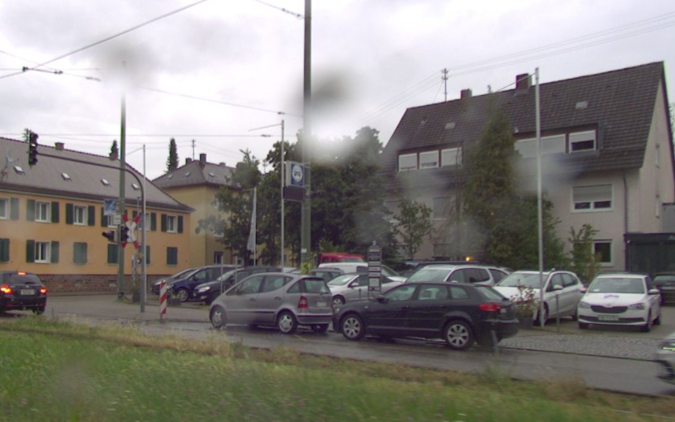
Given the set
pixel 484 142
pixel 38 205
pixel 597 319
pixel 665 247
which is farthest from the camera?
pixel 38 205

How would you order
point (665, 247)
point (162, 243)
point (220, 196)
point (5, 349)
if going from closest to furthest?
point (5, 349) < point (665, 247) < point (162, 243) < point (220, 196)

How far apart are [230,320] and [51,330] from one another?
17.1 feet

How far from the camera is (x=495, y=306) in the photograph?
13.3 m

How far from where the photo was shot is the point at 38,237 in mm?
39210

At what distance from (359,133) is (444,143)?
11.2 m

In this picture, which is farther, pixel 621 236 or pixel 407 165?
pixel 407 165

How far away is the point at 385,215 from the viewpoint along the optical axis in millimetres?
38088

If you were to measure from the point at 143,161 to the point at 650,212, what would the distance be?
27.7 m

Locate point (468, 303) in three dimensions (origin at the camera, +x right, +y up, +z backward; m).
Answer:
(2.65, -1.88, -13.39)

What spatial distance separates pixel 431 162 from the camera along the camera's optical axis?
4189cm

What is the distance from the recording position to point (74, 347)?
1032cm

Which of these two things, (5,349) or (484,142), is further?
(484,142)

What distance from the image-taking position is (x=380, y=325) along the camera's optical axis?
46.9ft

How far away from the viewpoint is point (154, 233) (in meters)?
48.5

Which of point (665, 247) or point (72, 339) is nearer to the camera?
point (72, 339)

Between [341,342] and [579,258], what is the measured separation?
23.6 meters

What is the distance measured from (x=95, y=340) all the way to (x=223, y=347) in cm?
311

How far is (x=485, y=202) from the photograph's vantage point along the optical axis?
118ft

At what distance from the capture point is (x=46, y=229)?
39.8 metres

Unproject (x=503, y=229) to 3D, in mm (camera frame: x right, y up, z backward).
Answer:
(8693, -1032, -35261)

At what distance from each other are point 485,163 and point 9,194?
29.2 meters

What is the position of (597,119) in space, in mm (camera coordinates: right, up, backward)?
(14632, 4979, -39122)
